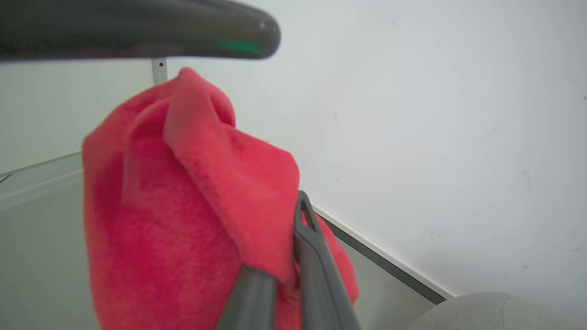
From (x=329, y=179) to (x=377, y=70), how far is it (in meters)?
0.250

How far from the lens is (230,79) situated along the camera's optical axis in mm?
553

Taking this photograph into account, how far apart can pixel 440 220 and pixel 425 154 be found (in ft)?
0.454

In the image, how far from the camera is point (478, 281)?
0.421m

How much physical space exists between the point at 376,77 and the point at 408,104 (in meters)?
0.076

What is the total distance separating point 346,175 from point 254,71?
0.324 m

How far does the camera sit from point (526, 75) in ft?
0.973

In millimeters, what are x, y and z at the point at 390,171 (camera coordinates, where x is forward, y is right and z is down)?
(455, 198, -24)

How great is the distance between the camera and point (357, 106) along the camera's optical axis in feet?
1.443

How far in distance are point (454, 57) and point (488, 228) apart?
0.998 ft

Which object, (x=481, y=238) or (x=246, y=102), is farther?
(x=246, y=102)

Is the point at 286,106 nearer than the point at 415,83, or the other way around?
the point at 415,83

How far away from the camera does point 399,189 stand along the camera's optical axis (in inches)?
18.10

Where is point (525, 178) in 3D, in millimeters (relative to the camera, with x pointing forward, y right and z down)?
(340, 371, -8)

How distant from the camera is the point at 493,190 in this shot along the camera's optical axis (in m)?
0.372

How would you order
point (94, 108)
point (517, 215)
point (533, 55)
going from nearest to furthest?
point (533, 55)
point (517, 215)
point (94, 108)

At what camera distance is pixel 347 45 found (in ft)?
1.327

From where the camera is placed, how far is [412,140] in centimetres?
41.2

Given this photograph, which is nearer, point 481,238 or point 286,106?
point 481,238

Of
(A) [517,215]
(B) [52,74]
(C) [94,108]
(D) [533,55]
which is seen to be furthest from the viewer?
(C) [94,108]

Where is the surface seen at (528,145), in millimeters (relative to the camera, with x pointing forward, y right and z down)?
(324, 359, -57)

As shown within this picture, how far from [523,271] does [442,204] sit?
17.7 cm

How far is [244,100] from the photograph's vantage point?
0.559 metres
